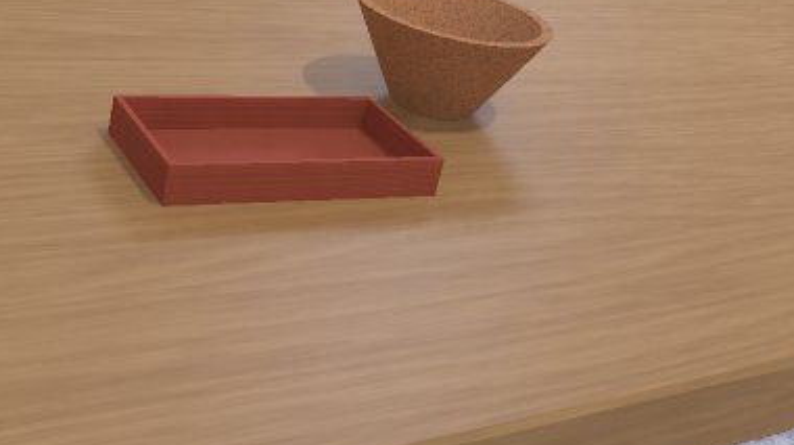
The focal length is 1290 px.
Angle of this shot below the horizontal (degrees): 25 deg
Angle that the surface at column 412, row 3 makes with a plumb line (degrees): 30 deg
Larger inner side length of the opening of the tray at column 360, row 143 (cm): 9.7 cm
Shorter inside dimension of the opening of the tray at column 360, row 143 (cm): 4.9 cm
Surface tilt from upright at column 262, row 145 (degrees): 90 deg
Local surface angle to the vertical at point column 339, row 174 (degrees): 0 deg
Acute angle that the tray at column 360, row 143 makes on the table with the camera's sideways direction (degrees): 30 deg
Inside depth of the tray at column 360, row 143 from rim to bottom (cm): 1.2 cm
